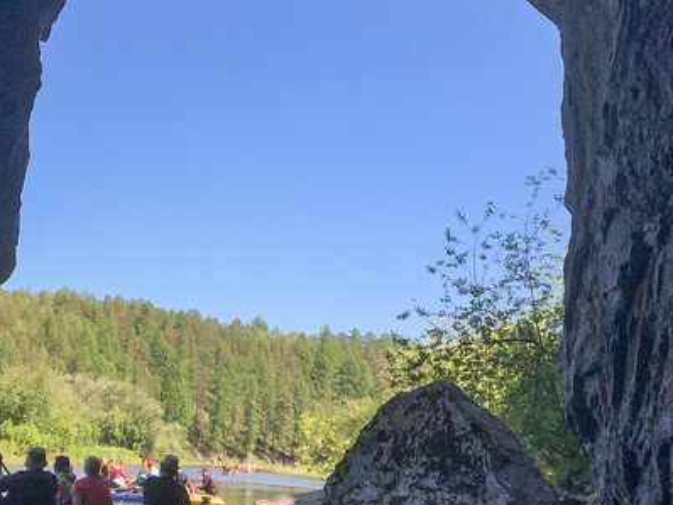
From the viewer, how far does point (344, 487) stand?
2137 centimetres

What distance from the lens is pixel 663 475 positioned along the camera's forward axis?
35.4ft

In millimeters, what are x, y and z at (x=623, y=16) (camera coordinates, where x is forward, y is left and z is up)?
(12159, -3610, 3011)

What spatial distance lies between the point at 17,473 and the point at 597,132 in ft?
34.7

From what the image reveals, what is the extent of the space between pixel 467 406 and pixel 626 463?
889cm

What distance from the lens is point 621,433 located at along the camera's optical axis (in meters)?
12.5

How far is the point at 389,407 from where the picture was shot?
21829 millimetres

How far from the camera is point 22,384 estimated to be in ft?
203

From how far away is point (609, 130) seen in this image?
1337 centimetres

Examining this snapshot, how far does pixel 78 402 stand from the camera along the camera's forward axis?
7349 cm

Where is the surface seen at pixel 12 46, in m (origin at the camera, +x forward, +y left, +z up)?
(10.08, 3.55, 2.26)

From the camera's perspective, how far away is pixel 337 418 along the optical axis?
6696 centimetres

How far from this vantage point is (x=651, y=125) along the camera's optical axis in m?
11.3

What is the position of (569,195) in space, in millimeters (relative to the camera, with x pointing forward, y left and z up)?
(17849, -4261, 1085)
